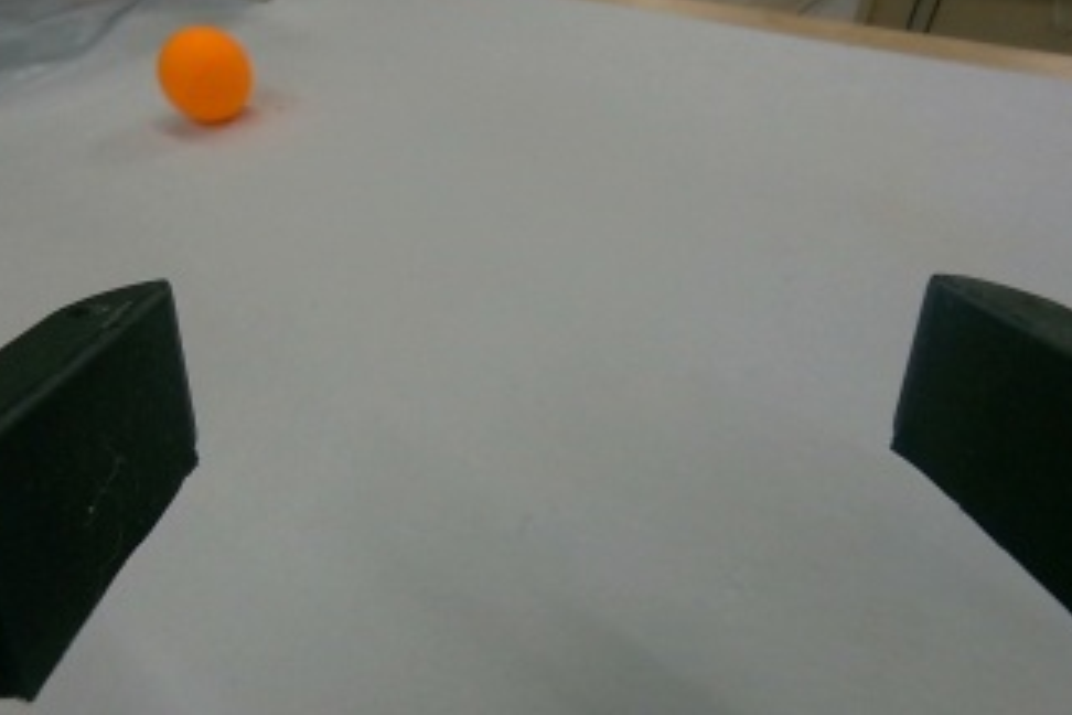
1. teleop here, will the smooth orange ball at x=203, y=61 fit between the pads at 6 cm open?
yes
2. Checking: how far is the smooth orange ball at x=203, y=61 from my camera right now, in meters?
0.307 m
